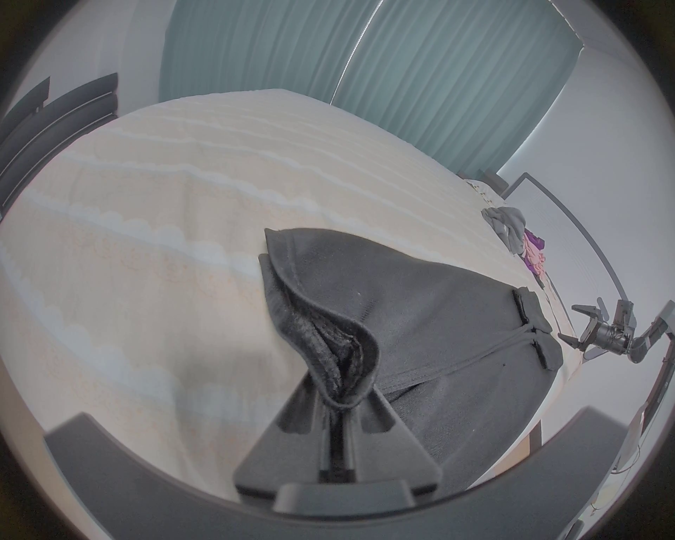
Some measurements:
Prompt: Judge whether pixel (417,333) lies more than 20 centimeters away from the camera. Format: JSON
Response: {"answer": false}

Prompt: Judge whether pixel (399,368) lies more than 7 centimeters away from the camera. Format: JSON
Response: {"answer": true}

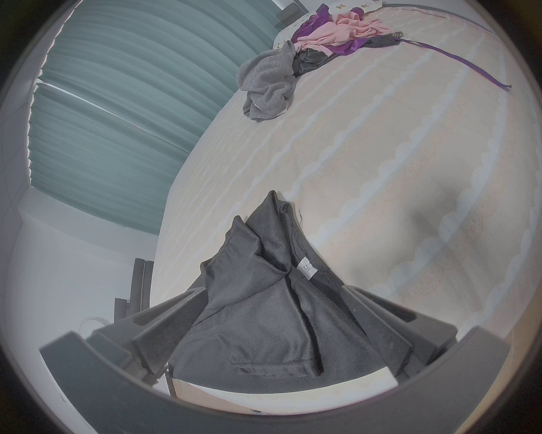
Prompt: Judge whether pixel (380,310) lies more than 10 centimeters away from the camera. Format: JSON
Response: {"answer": false}

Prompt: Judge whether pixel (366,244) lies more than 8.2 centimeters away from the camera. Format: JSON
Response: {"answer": true}

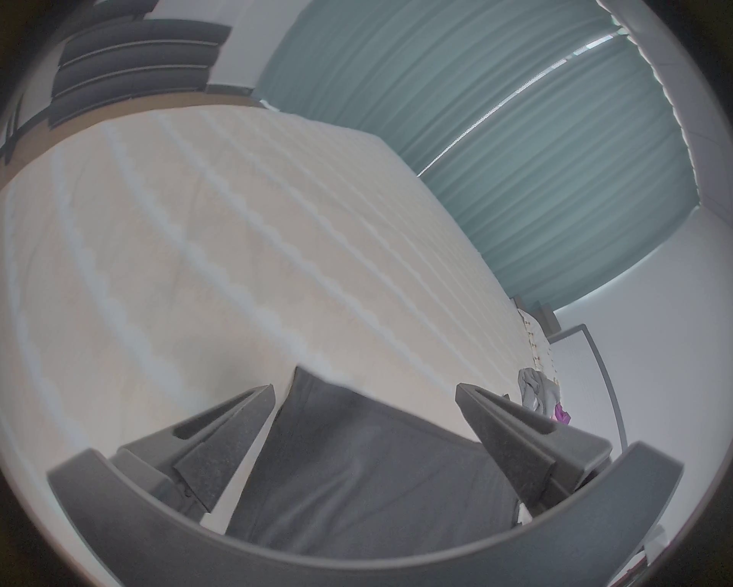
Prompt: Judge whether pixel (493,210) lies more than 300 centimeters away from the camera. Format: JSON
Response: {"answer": false}

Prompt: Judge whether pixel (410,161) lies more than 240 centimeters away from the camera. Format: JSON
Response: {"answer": false}

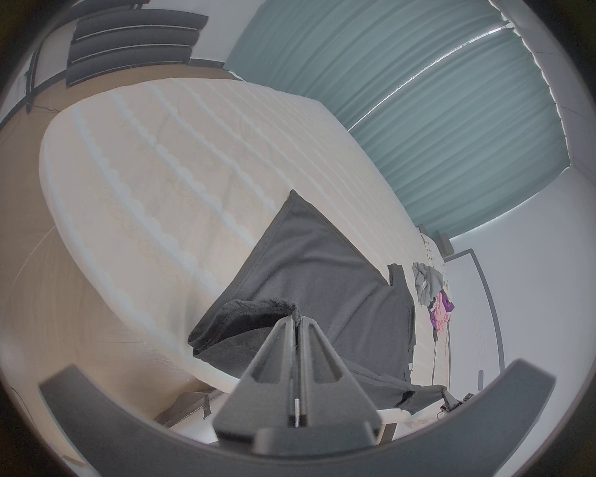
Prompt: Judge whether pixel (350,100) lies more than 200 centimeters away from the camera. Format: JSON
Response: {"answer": false}

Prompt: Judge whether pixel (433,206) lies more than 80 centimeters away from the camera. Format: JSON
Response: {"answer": true}

